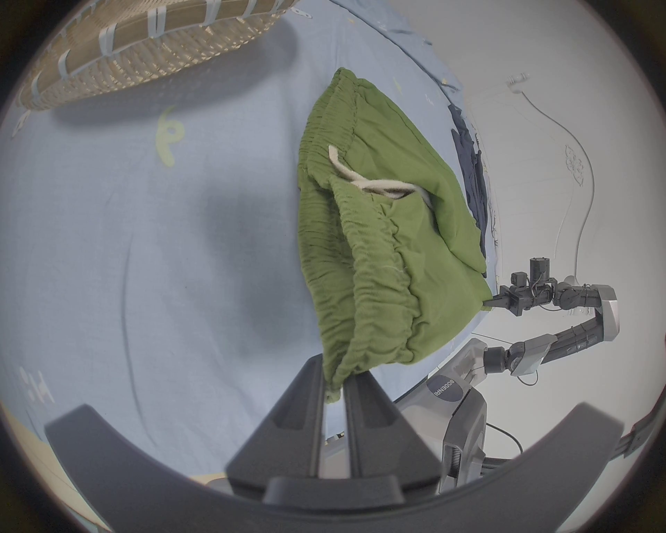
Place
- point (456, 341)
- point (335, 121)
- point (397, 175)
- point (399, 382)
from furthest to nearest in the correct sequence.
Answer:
point (456, 341) > point (399, 382) > point (397, 175) > point (335, 121)

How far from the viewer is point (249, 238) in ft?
0.381

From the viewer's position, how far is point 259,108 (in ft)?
0.377

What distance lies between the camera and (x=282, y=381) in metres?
0.124

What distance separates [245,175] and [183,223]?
0.179ft

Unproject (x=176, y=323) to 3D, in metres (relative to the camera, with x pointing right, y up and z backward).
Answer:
(-0.097, -0.035, -0.086)

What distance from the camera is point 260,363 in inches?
4.55

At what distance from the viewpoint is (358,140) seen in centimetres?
16.9

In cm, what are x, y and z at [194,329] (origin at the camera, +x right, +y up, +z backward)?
(-8.8, -4.0, -9.2)

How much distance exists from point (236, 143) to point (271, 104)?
56 millimetres

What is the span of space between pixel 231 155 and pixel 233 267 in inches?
3.21

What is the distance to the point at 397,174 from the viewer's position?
0.186m

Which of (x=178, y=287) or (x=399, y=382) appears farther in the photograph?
(x=399, y=382)

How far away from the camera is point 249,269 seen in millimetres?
116

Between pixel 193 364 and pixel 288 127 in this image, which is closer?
pixel 193 364

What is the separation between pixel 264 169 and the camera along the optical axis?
4.79 inches

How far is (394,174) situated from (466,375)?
1.653 ft

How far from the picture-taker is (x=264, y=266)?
0.122m

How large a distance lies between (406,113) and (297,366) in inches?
16.55

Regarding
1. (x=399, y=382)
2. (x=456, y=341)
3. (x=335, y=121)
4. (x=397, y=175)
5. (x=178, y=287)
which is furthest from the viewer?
(x=456, y=341)

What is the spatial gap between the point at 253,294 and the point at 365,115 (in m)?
0.236

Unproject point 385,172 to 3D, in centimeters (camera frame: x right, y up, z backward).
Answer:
(5.8, 10.4, -18.3)

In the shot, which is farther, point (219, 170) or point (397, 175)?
point (397, 175)
